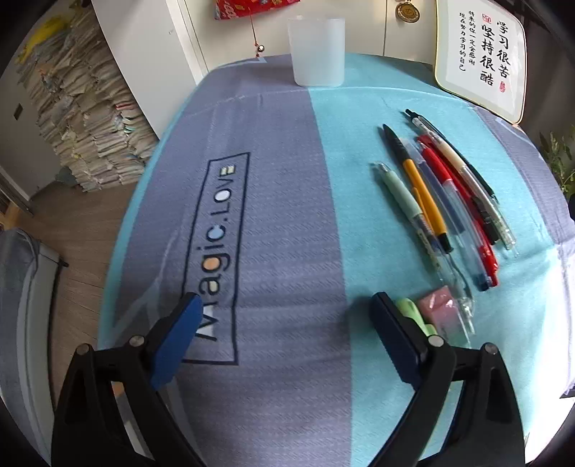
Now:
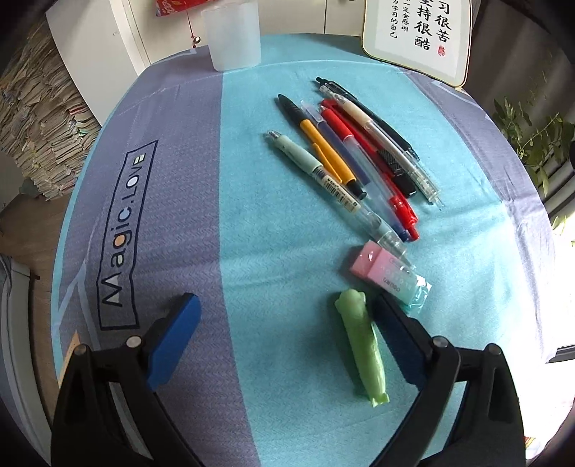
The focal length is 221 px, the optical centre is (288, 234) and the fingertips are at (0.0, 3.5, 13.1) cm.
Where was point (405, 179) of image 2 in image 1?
[491, 227]
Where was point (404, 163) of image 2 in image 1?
[491, 212]
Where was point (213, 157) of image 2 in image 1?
[323, 183]
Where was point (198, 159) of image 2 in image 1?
[306, 183]
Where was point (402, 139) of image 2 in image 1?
[487, 185]
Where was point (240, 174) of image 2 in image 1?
[357, 206]
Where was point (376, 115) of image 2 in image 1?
[465, 159]
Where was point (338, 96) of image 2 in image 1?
[433, 134]
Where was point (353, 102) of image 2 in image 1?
[447, 143]
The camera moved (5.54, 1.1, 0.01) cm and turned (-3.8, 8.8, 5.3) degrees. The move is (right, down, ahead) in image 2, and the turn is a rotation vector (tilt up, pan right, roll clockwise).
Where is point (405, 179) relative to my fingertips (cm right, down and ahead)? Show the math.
Match in image 1: (491, 227)
Lens distortion: too large to triangulate
Depth by eye ≈ 13.7 cm
Right of the camera ≈ 8.2 cm
Down from the camera ≈ -3.9 cm
From the fingertips = (right, down, depth) - fingertips = (8.2, -3.9, 13.7) - (0.0, 3.5, 13.1) = (8.2, -7.4, 0.6) cm
Between the fingers? no
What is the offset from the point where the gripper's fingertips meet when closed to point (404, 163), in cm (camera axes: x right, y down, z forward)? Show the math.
Match in image 1: (491, 212)
Lens distortion: too large to triangulate
Depth by eye ≈ 13.9 cm
Right of the camera ≈ 8.4 cm
Down from the camera ≈ -5.1 cm
From the fingertips = (right, down, depth) - fingertips = (8.4, -5.1, 13.9) - (0.0, 3.5, 13.1) = (8.4, -8.6, 0.8) cm
Between the fingers? no
